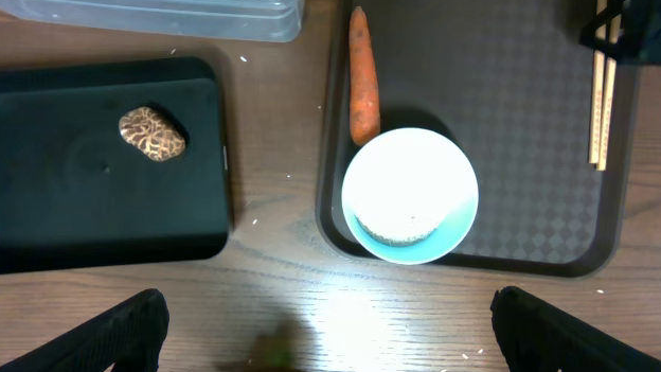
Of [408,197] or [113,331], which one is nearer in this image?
[113,331]

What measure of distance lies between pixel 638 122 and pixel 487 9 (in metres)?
0.194

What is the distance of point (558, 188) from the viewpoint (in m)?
0.348

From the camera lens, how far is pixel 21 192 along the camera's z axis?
354mm

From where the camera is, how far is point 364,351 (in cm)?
35.7

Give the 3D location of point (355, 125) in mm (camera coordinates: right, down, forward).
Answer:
(23, -57, 325)

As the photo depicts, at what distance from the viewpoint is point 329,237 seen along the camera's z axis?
13.70 inches

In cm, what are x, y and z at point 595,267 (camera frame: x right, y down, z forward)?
(26.5, 8.1, 33.9)

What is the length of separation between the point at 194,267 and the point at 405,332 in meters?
0.229

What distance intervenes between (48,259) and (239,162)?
226mm

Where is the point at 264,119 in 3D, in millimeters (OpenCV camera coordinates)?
(-68, -68, 352)

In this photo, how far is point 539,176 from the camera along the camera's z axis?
0.348 meters

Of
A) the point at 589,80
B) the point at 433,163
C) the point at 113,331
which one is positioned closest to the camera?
the point at 113,331

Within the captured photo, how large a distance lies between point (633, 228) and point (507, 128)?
168mm

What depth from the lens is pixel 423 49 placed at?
13.60 inches

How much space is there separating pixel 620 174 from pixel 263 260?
14.68 inches

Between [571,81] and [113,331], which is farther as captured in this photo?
[571,81]

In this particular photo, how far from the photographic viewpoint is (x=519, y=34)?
0.344 meters

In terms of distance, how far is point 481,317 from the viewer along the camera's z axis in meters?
0.355

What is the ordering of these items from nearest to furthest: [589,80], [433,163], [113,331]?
[113,331] → [433,163] → [589,80]

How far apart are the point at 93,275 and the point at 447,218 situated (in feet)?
1.203

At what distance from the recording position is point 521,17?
0.344m
